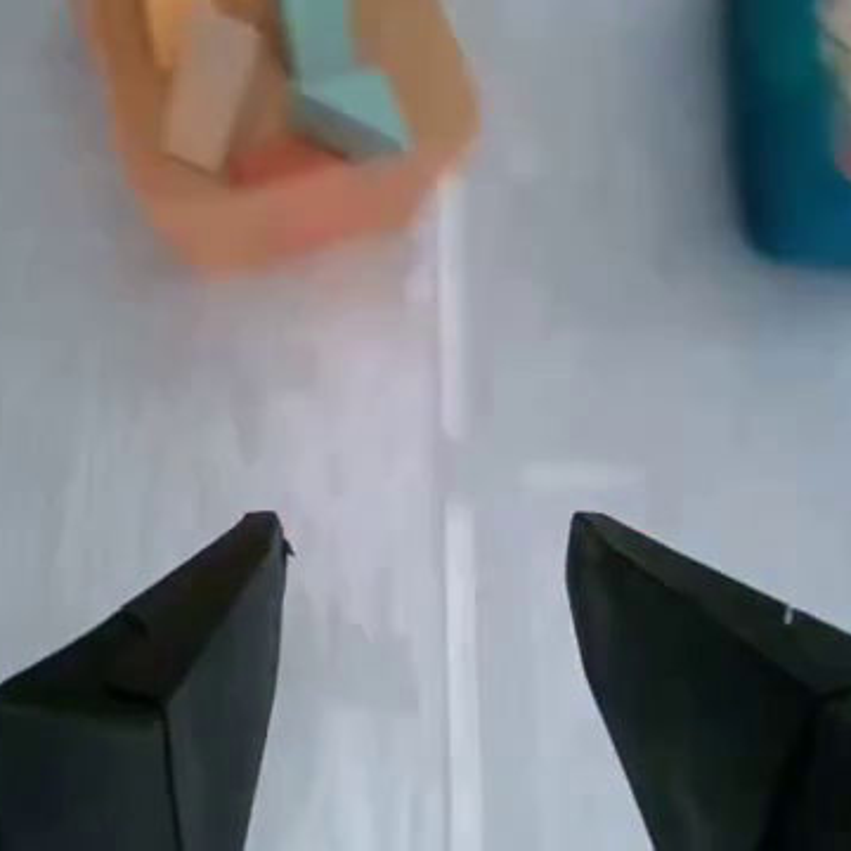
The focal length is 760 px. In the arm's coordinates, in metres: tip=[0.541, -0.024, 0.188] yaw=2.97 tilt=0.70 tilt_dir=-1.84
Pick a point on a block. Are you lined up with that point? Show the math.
Block: pixel (225, 43)
Spot straight below the gripper: (338, 638)
Gap right in the image: about -0.050 m
Gap up in the image: about 0.223 m
Image right, in the arm's axes = (cos(yaw), sin(yaw)) = (cos(2.97), sin(2.97)) = (-0.985, 0.171)
Image up, in the arm's axes = (-sin(yaw), cos(yaw)) = (-0.171, -0.985)
Move = gap right * image right + gap up * image up = -0.050 * (-0.985, 0.171) + 0.223 * (-0.171, -0.985) = (0.011, -0.228) m
Target = tip + move = (0.541, -0.024) + (0.011, -0.228) = (0.552, -0.252) m
Length of the move = sqrt(0.011^2 + (-0.228)^2) = 0.228 m
Lined up (within 0.02 m)? 0.228 >= 0.02, so no
